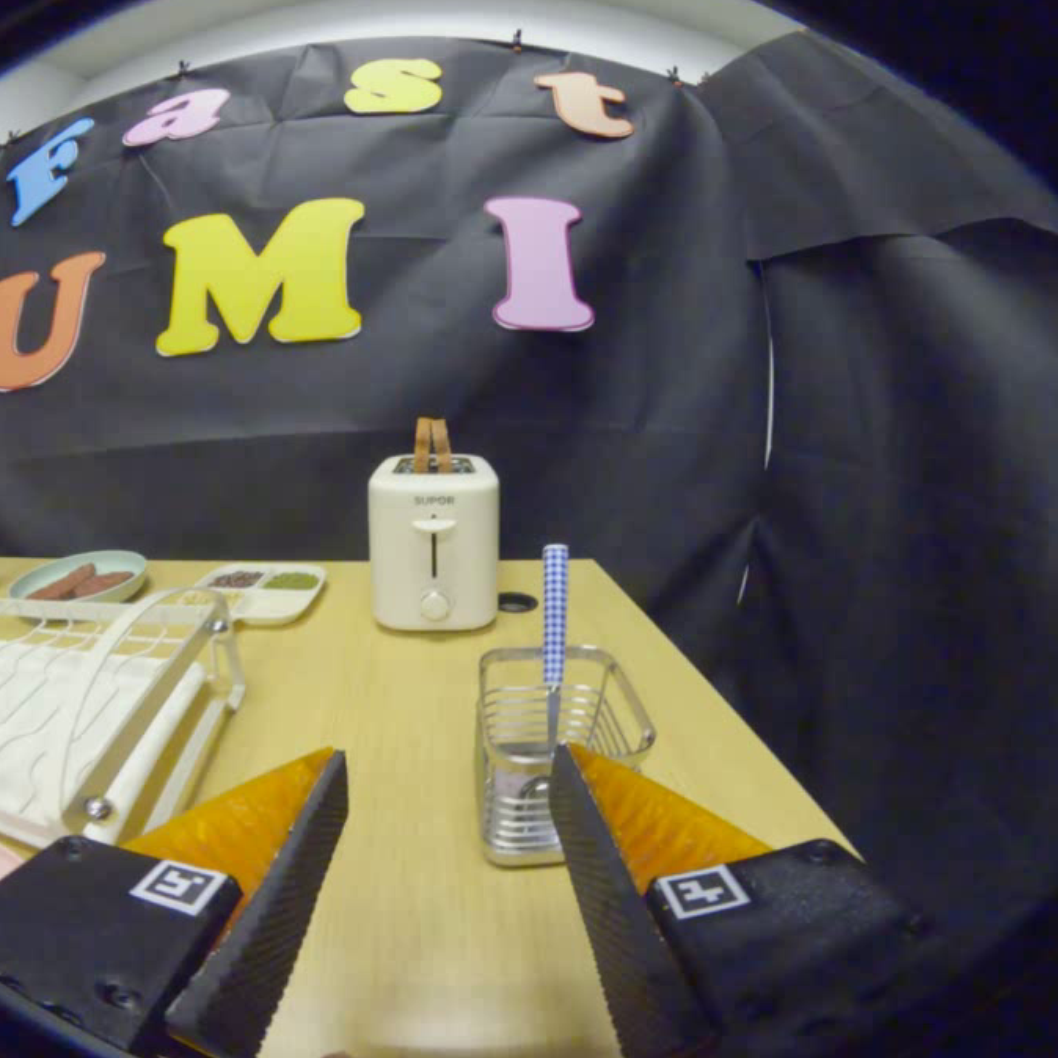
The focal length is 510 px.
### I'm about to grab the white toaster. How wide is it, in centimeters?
11.6 centimeters

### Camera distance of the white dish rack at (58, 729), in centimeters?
25.9 centimeters

